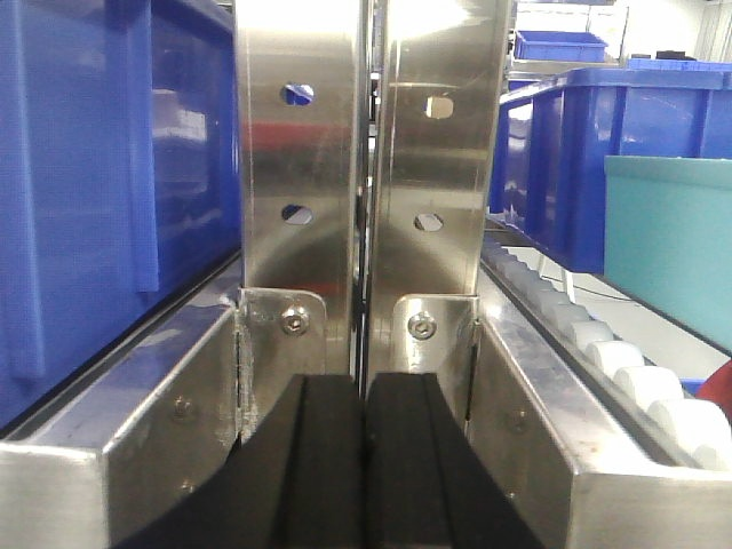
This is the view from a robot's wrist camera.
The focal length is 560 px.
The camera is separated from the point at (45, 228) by 19.8 cm.
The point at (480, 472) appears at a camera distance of 7.6 cm.
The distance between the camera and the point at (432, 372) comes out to 25.1 cm.
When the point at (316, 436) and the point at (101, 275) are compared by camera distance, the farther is the point at (101, 275).
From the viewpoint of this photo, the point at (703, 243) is 35.6 cm away.
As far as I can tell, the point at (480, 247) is 24.2 cm from the camera.
